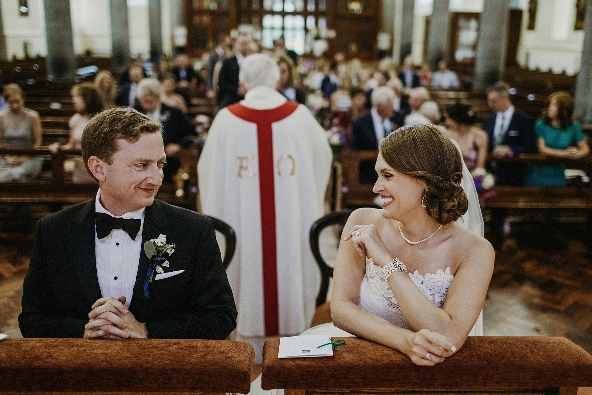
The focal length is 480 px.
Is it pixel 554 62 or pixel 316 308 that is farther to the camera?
pixel 554 62

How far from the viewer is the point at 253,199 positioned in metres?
3.13

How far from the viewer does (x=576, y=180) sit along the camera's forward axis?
5029 millimetres

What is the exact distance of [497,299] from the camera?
3.72 m

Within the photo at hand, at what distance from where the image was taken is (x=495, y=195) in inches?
186

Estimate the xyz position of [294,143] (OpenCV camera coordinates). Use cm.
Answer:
(-1, -35, 312)

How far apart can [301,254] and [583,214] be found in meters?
4.32

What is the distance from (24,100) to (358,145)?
6.58 metres

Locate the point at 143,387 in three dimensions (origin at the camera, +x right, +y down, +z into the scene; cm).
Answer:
(-38, 48, 120)

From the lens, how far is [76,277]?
1594 millimetres

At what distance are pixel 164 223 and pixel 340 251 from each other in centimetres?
68

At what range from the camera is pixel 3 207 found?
5548 mm

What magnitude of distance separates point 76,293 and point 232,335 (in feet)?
5.85

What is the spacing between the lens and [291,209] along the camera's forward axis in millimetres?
3170

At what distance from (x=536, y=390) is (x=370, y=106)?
6.51 metres

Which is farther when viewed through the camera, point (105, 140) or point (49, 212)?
point (49, 212)

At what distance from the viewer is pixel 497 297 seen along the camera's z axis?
3760mm

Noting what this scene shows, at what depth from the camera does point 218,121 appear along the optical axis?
308 centimetres

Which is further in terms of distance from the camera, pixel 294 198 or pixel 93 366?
pixel 294 198

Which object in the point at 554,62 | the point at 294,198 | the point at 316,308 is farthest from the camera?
the point at 554,62

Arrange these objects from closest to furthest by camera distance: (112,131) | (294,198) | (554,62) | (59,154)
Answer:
(112,131)
(294,198)
(59,154)
(554,62)

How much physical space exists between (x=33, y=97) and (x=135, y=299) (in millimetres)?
9040

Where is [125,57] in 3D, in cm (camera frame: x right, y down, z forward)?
(-565, -464, 1581)
